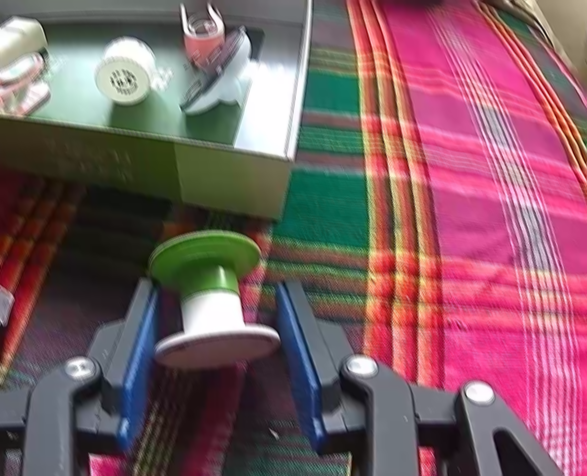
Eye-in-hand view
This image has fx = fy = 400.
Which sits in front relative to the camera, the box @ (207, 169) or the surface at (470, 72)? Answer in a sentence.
The box @ (207, 169) is closer to the camera.
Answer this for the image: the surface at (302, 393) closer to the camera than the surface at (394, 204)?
Yes
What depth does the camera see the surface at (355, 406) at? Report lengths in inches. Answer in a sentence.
The surface at (355, 406) sits about 3.1 inches away.
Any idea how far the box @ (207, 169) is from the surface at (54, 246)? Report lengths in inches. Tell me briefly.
Straight line: 2.6 inches.
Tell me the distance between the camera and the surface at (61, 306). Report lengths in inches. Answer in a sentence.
The camera is 4.7 inches from the surface at (61, 306).
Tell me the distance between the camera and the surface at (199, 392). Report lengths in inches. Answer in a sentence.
The depth is 4.5 inches.
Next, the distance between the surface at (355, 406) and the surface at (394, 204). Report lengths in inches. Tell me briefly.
About 4.0 inches, straight-line.
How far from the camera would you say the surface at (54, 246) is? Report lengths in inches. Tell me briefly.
Depth: 5.1 inches.
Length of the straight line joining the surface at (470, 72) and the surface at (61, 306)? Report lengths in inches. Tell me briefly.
~10.7 inches
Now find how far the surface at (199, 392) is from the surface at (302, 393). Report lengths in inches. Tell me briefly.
Estimated: 1.7 inches.
